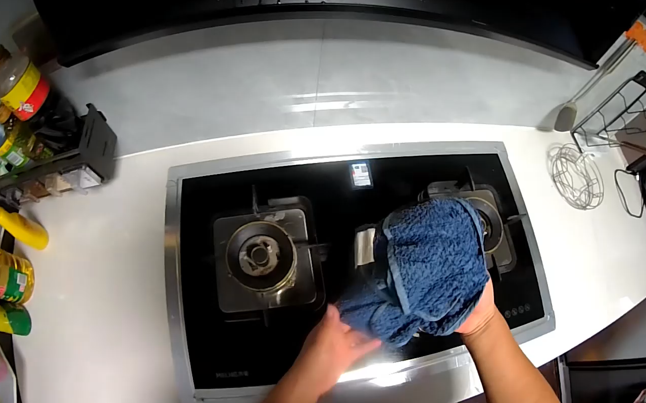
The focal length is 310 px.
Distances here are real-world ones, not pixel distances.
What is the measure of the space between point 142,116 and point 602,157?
132.8 cm

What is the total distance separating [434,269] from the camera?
0.892ft

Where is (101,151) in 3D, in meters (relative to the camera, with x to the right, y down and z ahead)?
(-0.426, -0.103, 0.482)

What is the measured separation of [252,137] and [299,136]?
0.334 ft

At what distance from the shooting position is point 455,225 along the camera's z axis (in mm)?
288

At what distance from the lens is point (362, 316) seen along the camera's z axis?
34.2 cm

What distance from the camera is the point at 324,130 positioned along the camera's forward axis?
26.67 inches

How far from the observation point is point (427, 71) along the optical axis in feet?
1.803

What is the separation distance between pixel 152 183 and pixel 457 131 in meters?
0.729

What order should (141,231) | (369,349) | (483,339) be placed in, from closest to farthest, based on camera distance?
(483,339) → (369,349) → (141,231)

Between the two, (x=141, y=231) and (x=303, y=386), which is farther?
(x=141, y=231)

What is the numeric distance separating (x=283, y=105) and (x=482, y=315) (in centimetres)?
50.1

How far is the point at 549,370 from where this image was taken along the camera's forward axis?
108.1cm

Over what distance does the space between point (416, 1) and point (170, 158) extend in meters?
0.579

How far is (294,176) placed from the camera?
23.72 inches

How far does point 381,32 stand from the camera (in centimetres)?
45.5

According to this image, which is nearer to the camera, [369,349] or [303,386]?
[303,386]

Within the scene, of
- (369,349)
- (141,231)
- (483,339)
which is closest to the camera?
(483,339)

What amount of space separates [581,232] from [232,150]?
0.885 metres

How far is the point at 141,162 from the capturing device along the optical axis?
61.5 cm

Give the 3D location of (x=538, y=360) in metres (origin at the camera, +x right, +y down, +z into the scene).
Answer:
(0.467, 0.343, 0.492)

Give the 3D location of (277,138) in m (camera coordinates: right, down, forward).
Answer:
(-0.099, -0.134, 0.653)
